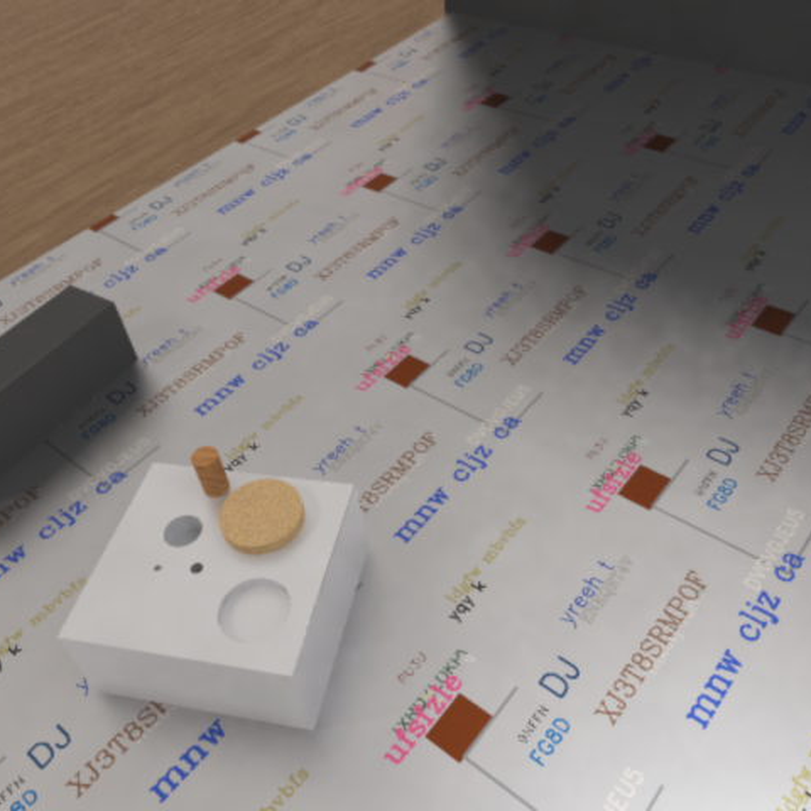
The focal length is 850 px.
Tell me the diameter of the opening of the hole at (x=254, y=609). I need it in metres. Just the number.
0.039
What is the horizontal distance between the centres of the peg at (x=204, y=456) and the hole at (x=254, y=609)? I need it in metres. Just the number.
0.091
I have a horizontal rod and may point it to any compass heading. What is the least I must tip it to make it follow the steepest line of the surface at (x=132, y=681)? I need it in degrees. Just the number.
90
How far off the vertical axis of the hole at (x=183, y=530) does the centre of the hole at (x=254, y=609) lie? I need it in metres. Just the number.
0.072
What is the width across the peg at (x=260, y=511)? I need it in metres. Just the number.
0.048
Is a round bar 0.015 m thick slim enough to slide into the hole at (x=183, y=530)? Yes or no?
yes
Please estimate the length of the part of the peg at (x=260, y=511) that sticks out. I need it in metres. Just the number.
0.008
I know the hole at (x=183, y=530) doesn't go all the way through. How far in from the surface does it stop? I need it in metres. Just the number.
0.014
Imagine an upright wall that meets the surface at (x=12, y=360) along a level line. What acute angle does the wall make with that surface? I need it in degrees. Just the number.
90
